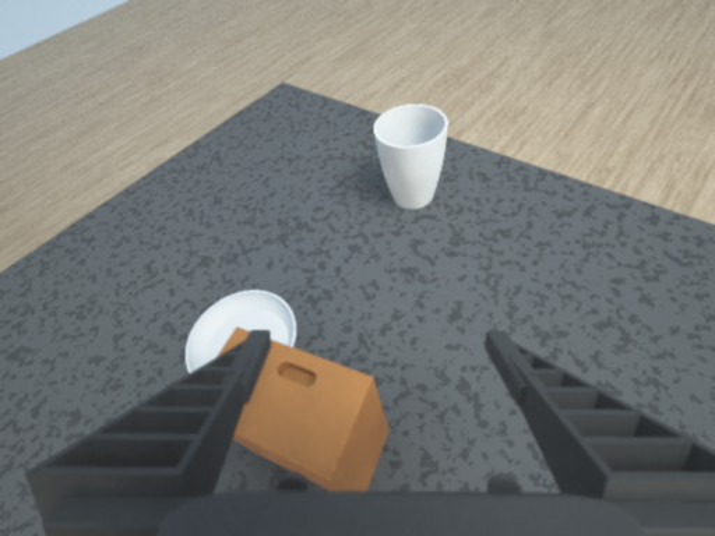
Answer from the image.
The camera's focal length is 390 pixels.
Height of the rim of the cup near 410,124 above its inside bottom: 6 cm
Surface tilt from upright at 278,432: 90°
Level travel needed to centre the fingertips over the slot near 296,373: 3 cm
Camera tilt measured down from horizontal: 52°
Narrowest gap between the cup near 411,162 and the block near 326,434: 15 cm
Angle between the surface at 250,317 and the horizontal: 1°
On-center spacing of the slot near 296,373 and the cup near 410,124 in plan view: 18 cm
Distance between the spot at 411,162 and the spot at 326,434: 18 cm
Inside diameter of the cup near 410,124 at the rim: 5 cm
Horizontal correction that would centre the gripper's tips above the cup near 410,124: 17 cm
